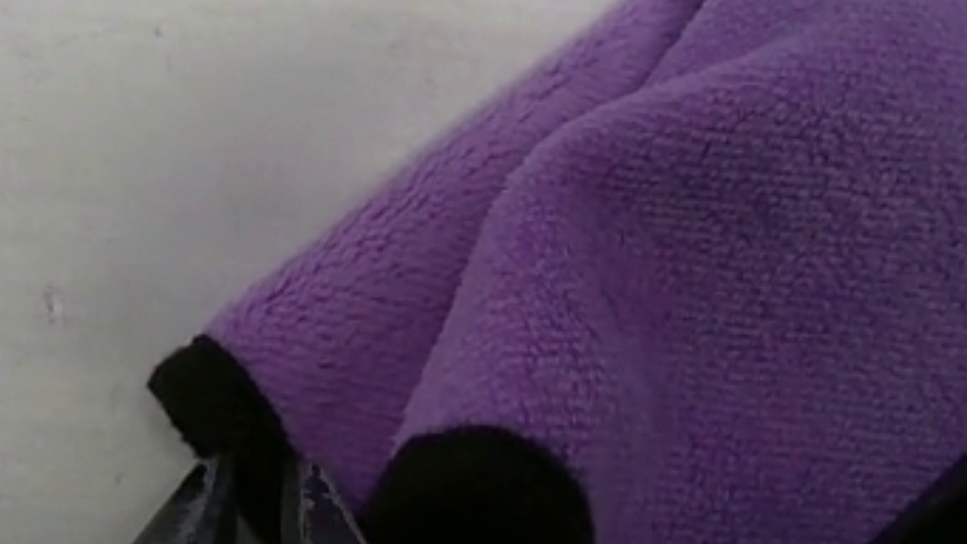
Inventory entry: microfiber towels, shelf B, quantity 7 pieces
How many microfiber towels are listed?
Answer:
7 pieces
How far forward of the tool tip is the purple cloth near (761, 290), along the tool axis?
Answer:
2.6 cm
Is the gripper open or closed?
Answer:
It looks closed on the dark edging, or nearly so.
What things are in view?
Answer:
Purple cloth with black edging, whitish surface, gripper tips
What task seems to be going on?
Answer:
The gripper seems to be grasping a cloth by its edge, perhaps to move or fold it.
